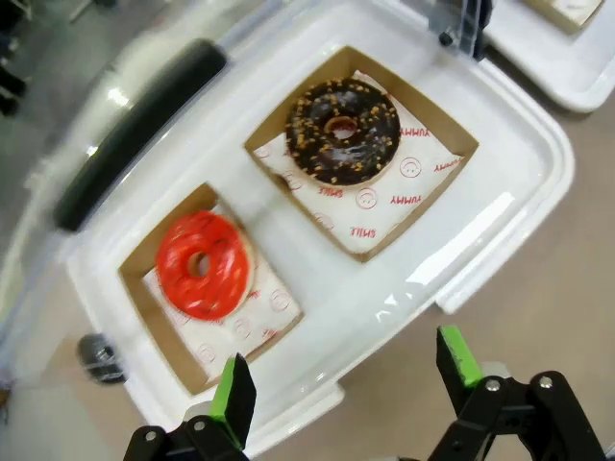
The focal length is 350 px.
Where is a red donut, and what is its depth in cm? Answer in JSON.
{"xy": [208, 297], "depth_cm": 27.3}
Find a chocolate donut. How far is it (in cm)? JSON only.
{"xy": [340, 105], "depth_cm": 26.0}
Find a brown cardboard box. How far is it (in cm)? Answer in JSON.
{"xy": [347, 61], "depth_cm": 27.1}
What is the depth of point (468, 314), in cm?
25.8
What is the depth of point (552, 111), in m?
0.25
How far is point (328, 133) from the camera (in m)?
0.26
